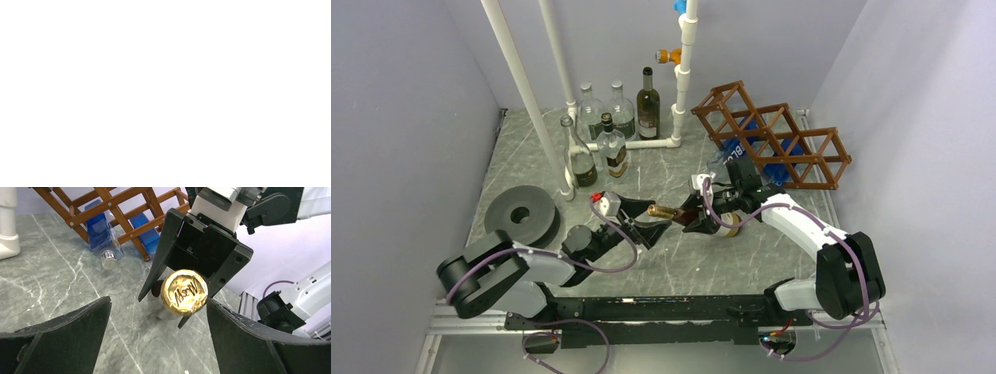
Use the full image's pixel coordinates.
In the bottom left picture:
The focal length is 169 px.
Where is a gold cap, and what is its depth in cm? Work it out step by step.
Location: (184, 292)
Endpoints: (165, 306), (202, 279)
Size in pixels = sqrt((202 - 165)^2 + (306 - 279)^2) = 46 px
Real size: about 3.0 cm
Distance from the camera = focal length * real size / size in pixels = 169 * 3.0 / 46 = 11.0 cm
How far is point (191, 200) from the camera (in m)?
0.26
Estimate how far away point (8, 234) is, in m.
0.33
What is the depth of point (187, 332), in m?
0.40
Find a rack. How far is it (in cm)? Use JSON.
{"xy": [117, 210], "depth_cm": 43.6}
